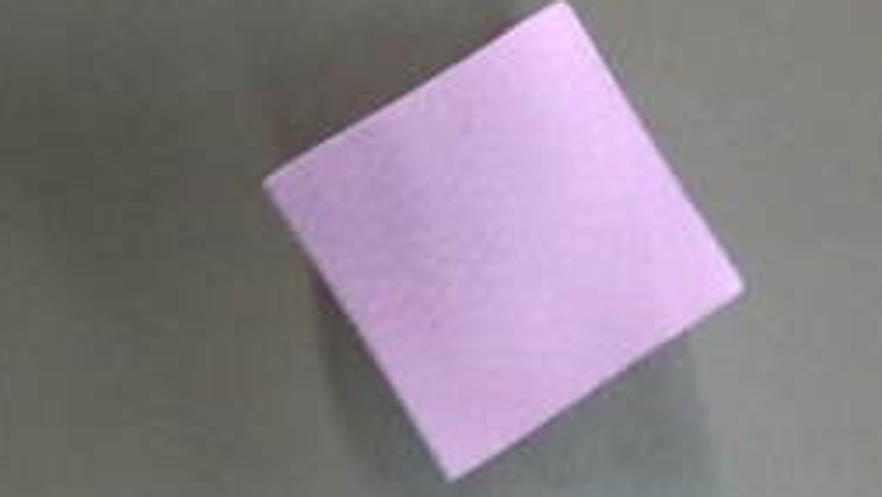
The span of the pink cube from edge to edge is 58 mm.
The pink cube lies at roughly 229 mm from the camera.
